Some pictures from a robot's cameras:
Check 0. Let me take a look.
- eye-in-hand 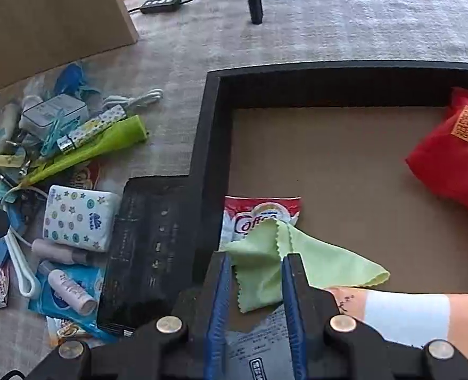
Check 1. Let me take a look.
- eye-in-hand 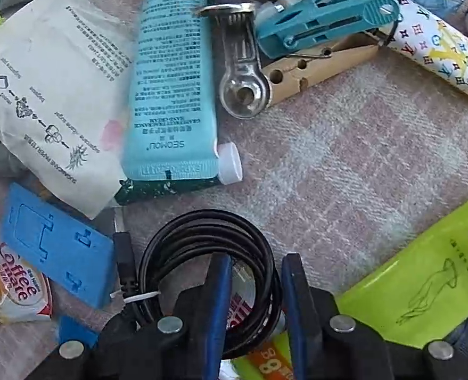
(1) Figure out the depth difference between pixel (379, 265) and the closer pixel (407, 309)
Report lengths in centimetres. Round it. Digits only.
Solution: 2
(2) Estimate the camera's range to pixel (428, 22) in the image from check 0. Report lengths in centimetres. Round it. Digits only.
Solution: 30
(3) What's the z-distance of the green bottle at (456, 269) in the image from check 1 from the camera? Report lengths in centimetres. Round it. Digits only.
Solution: 12
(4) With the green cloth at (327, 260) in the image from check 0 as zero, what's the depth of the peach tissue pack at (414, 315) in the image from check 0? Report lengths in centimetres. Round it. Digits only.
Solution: -6
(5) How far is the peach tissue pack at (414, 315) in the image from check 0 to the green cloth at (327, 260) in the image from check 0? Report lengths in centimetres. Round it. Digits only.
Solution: 8
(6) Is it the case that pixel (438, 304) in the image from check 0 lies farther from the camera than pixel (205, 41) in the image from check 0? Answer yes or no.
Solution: No
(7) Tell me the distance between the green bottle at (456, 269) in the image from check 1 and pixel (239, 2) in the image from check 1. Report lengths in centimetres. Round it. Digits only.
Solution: 15
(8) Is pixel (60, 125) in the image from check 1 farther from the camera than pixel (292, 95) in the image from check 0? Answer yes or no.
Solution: No
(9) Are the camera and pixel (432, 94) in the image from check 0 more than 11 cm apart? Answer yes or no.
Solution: Yes
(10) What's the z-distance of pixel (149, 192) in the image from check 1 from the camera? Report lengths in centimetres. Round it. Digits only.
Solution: 14
